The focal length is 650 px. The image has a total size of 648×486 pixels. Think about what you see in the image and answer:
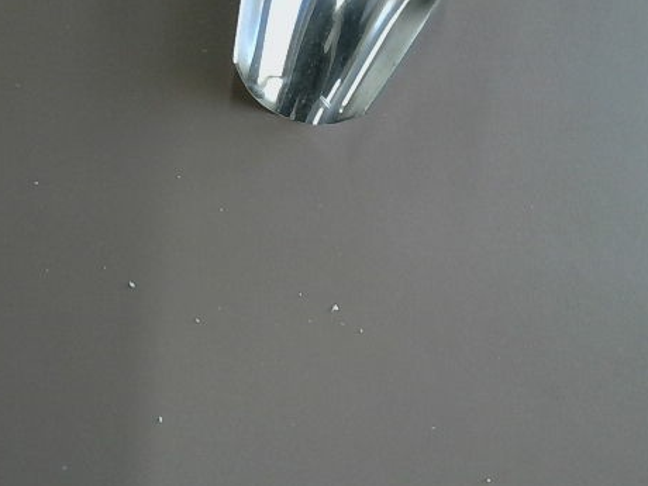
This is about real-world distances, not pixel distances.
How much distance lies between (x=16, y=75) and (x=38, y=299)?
111 millimetres

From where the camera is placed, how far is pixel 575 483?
0.363 m

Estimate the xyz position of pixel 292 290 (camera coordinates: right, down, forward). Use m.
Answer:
(-0.016, 0.024, 0.333)

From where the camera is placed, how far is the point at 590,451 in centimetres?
36.2

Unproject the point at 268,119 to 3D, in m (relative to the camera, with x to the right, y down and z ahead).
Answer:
(-0.028, -0.063, 0.325)

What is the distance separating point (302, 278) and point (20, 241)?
142 mm

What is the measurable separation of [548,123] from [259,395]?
0.674 ft

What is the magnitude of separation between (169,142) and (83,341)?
109 mm

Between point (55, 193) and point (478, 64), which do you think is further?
point (478, 64)

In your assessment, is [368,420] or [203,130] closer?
[203,130]

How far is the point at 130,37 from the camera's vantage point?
1.022 ft

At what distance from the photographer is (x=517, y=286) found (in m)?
0.350

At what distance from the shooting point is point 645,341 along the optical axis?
0.362m

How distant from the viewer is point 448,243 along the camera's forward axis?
342 millimetres

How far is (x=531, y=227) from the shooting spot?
34.8 centimetres

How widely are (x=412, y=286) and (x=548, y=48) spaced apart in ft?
0.468

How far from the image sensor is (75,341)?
32.0 centimetres

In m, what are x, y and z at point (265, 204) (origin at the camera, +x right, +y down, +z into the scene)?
(-0.030, -0.019, 0.328)

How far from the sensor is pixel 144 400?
12.89 inches

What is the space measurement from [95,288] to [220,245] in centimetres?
6.6
